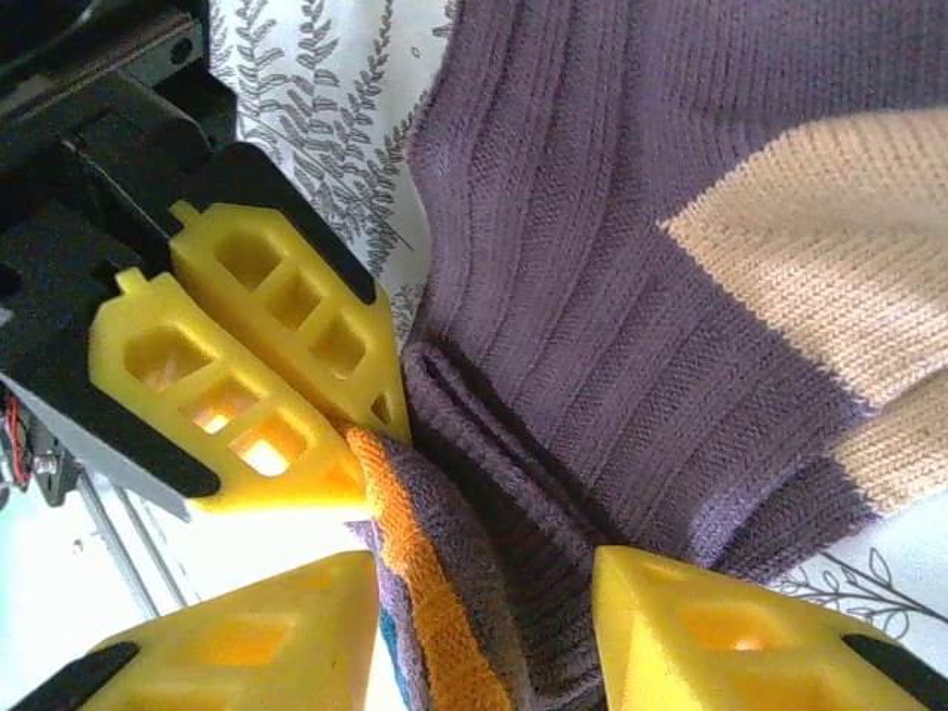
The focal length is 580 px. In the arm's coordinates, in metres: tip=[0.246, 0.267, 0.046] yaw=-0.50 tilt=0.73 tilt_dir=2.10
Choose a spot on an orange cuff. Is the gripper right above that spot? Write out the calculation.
Orange cuff: at (430, 593)
Where the gripper would land: (549, 534)
Offset right in the picture ~ -0.008 m
Offset up in the picture ~ -0.003 m
Picture right, in the arm's axes = (cos(yaw), sin(yaw)) = (cos(-0.50), sin(-0.50)) = (0.878, -0.479)
Picture up, in the arm's axes = (-sin(yaw), cos(yaw)) = (0.479, 0.878)
Move = offset right * picture right + offset up * picture up = -0.008 * (0.878, -0.479) + (-0.003) * (0.479, 0.878) = (-0.008, 0.001) m
Target = tip + move = (0.246, 0.267) + (-0.008, 0.001) = (0.238, 0.268) m
Distance to move = sqrt((-0.008)**2 + 0.001**2) = 0.008 m
Lined up (within 0.02 m)? 0.008 < 0.02, so yes
